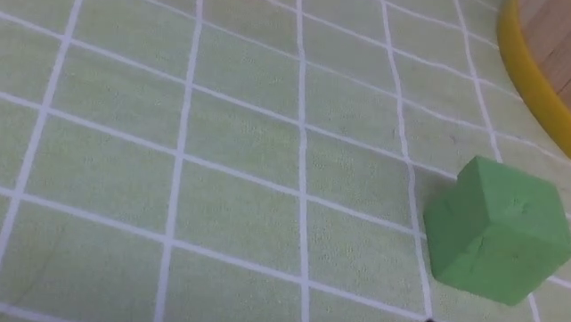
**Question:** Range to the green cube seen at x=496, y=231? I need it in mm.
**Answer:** Around 280 millimetres.

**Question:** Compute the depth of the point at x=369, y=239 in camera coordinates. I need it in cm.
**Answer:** 29.7 centimetres.

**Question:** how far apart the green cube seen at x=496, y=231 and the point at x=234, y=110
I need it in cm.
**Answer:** Close to 10.6 centimetres.

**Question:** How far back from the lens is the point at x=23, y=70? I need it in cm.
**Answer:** That's 27.3 centimetres.

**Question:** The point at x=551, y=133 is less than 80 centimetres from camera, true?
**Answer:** Yes.

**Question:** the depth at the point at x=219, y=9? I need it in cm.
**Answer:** Depth: 35.3 centimetres.

